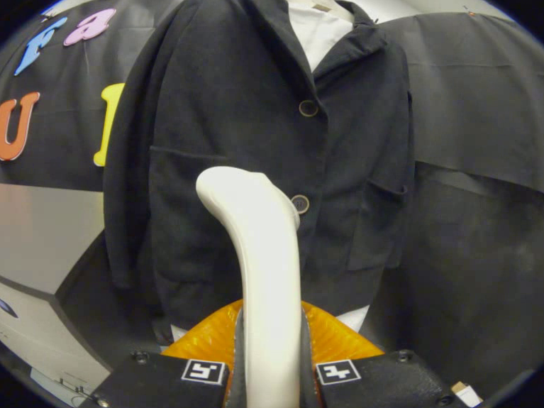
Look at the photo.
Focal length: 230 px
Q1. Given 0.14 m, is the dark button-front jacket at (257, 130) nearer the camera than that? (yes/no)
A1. No.

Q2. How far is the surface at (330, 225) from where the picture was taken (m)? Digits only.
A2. 0.274

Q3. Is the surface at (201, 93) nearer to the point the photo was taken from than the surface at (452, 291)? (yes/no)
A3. Yes.

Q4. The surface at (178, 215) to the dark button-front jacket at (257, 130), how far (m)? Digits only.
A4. 0.125

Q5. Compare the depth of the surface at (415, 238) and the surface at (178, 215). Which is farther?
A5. surface at (415, 238)

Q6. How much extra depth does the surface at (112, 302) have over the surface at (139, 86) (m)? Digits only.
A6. 0.035

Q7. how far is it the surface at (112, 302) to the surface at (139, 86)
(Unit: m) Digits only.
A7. 0.324

